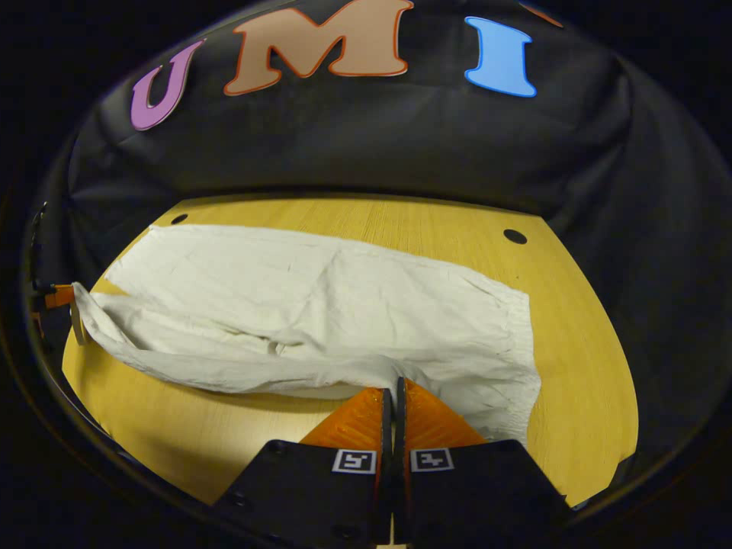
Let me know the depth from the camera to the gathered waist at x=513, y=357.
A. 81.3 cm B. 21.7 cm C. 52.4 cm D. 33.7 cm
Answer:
B.
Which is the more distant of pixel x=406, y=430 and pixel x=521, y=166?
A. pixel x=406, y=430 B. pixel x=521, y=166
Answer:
B.
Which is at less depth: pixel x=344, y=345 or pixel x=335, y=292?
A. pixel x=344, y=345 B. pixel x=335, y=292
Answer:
A.
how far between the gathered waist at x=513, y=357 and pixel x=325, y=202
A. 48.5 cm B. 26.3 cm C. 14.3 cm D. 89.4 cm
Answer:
A.
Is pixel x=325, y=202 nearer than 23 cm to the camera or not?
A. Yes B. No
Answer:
B.
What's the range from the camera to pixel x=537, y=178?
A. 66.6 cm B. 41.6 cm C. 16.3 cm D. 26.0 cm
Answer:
B.
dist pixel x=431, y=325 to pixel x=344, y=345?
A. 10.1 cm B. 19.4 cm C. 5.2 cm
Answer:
A.
